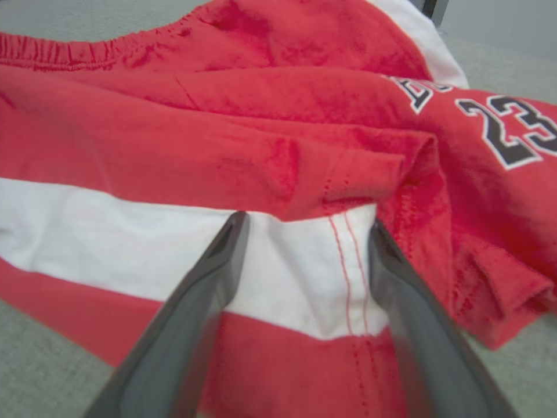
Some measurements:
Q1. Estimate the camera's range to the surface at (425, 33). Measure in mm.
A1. 117mm.

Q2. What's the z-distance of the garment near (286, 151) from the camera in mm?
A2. 106mm.

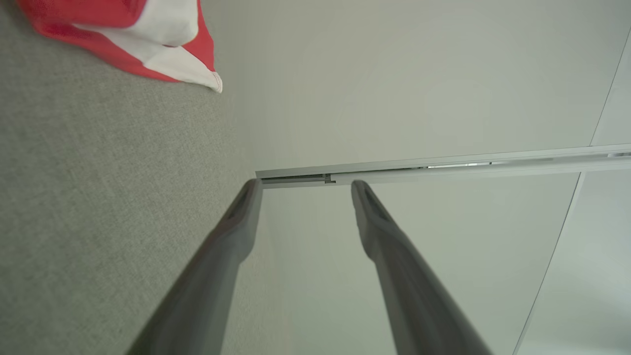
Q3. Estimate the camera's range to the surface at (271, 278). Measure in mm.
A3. 454mm.

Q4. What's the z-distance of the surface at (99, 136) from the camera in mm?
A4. 145mm.

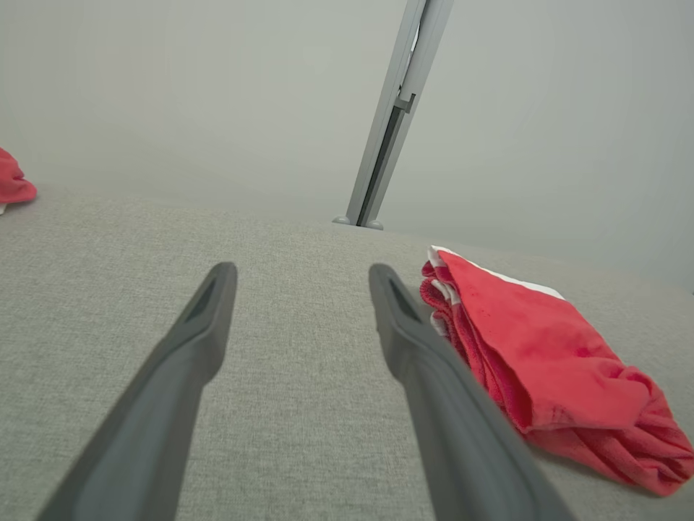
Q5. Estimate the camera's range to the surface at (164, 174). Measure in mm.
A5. 644mm.

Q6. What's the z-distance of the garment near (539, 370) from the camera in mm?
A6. 215mm.

